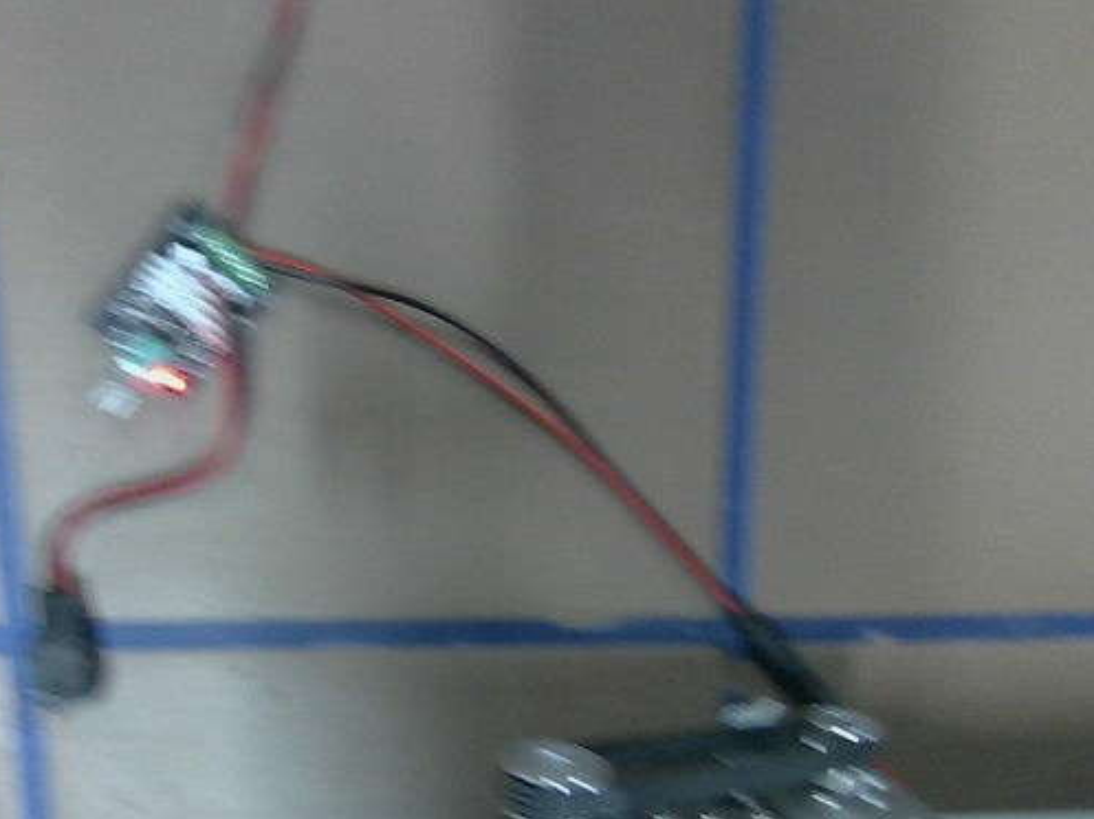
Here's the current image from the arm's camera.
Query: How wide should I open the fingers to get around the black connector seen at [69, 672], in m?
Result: That'd be about 0.019m.
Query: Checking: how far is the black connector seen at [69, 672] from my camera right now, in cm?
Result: Depth: 32.3cm.
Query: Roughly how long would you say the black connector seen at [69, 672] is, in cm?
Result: I make the black connector seen at [69, 672] about 3.5cm.
